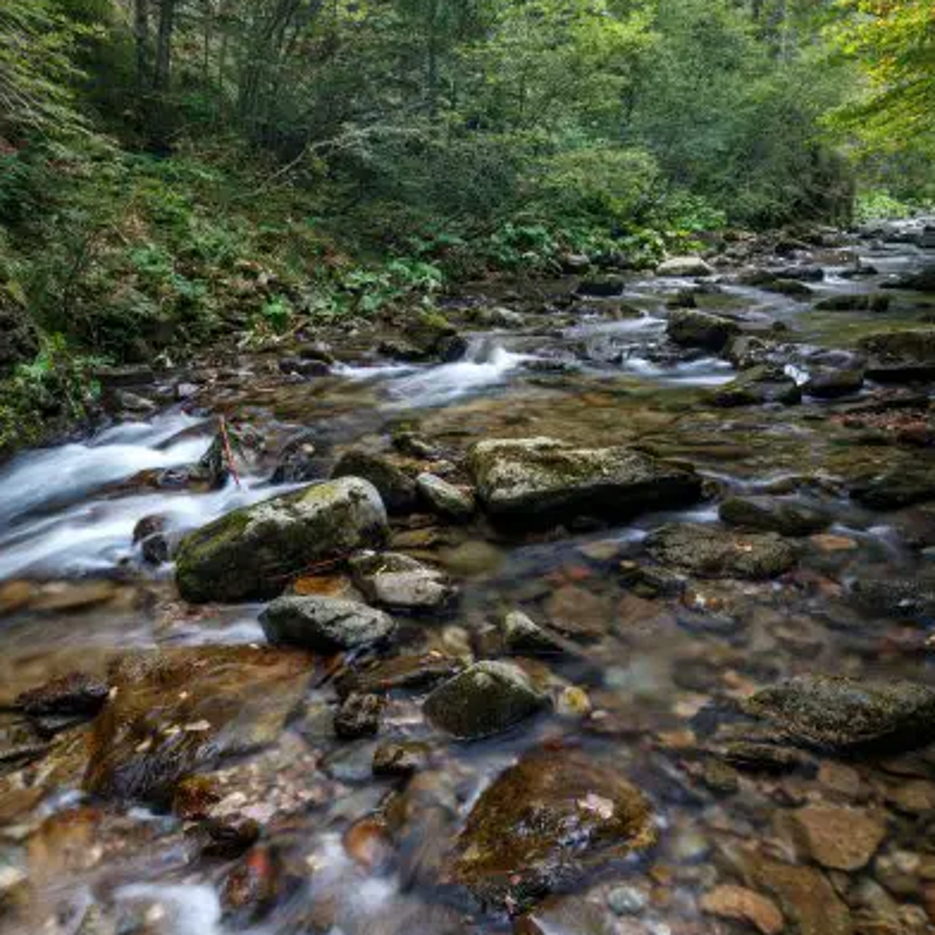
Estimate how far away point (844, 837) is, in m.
2.332
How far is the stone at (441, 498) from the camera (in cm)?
464.5
